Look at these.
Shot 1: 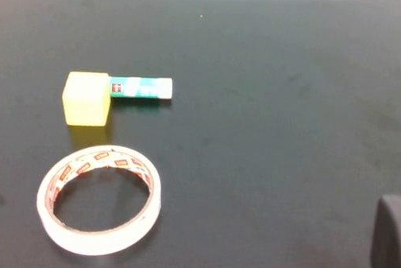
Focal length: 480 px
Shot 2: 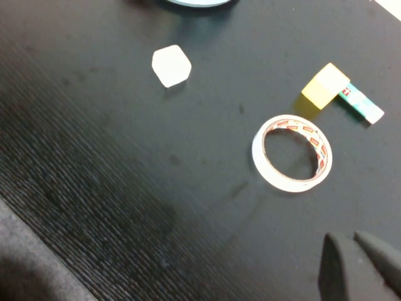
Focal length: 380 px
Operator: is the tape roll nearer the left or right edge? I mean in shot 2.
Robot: Right.
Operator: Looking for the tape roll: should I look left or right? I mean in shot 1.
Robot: Left.
